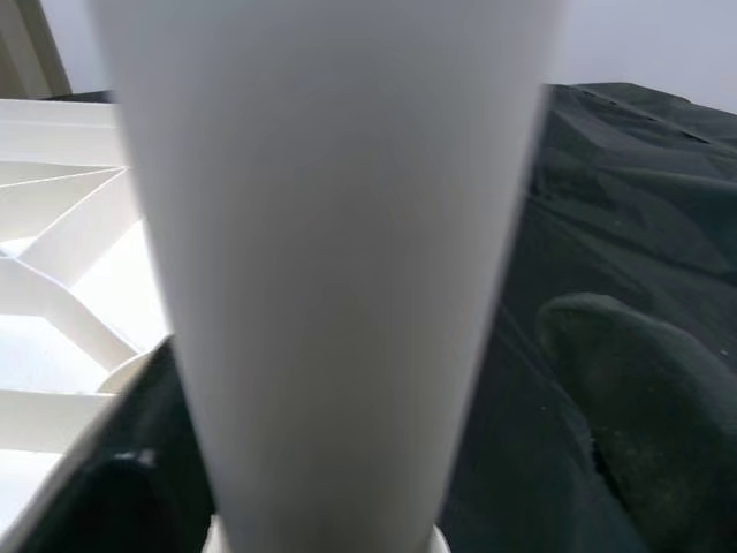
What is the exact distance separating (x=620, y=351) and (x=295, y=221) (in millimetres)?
58

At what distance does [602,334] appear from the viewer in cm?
7.9

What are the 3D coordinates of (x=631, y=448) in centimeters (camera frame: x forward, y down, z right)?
(6.9, 2.7, 3.9)

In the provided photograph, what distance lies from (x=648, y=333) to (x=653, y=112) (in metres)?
0.449

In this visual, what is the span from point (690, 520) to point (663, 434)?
0.035 feet

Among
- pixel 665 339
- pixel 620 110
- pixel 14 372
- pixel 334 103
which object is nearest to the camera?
pixel 334 103

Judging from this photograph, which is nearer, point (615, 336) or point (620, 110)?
point (615, 336)

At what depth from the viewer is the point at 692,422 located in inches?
2.42

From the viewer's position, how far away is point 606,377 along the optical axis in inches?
2.99

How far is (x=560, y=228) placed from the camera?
0.855 feet

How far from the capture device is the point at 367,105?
0.043 metres

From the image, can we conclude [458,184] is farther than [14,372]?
No

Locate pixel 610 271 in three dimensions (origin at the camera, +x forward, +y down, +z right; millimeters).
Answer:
(229, 1, 118)

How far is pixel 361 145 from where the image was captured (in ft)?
0.144

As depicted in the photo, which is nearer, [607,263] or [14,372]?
[14,372]

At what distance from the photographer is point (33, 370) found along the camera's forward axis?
0.532ft

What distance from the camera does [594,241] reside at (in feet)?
0.822

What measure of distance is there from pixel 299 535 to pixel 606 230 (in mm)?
249

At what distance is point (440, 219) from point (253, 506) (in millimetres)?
45

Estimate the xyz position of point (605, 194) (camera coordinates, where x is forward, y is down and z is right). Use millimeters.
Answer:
(288, -47, 145)

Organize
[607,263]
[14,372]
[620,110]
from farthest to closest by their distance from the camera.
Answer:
[620,110] > [607,263] > [14,372]

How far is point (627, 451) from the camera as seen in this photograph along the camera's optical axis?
70 millimetres

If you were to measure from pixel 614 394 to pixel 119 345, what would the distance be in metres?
0.160
